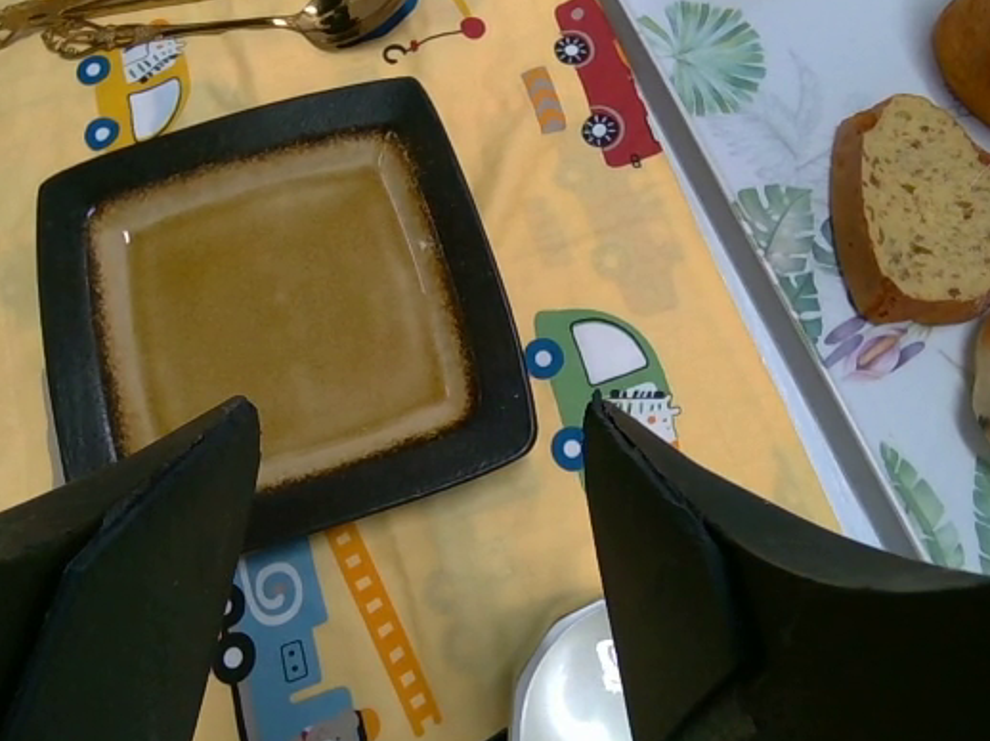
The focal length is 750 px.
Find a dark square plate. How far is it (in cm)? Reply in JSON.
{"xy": [492, 436], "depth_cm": 30.8}
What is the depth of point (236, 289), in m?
0.35
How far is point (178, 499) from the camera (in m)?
0.10
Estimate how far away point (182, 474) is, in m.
0.10
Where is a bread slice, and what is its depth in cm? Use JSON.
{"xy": [929, 235], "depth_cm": 32.2}
